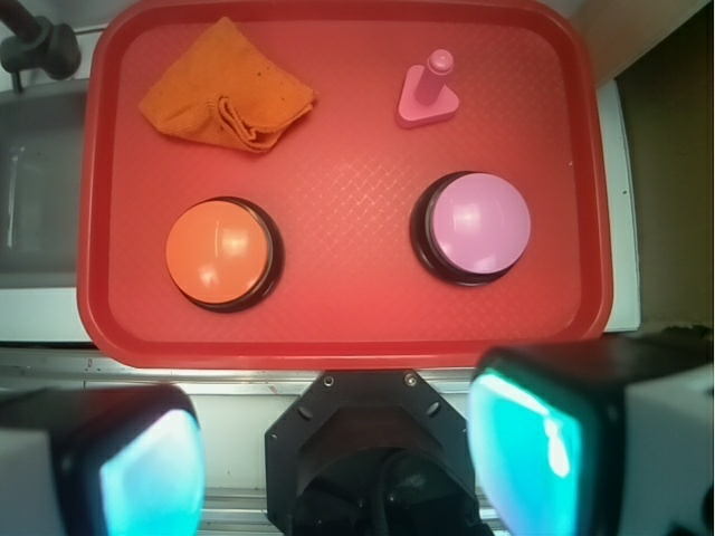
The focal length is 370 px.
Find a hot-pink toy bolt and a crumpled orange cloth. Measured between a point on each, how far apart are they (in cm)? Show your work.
Hot-pink toy bolt: pixel (428, 91), depth ≈ 26.5 cm
Crumpled orange cloth: pixel (223, 86), depth ≈ 28.2 cm
Difference in the image plane ≈ 15.6 cm
Depth difference = 28.2 − 26.5 = 1.7 cm
Straight-line distance = √(difference in the image plane² + depth difference²) = √(15.6² + 1.7²) = 15.7 cm
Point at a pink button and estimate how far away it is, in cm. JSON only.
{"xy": [480, 221], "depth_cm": 25.4}
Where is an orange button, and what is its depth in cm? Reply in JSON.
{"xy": [219, 252], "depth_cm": 24.8}
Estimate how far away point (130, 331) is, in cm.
28.1
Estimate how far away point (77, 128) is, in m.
0.293
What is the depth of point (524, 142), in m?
0.296
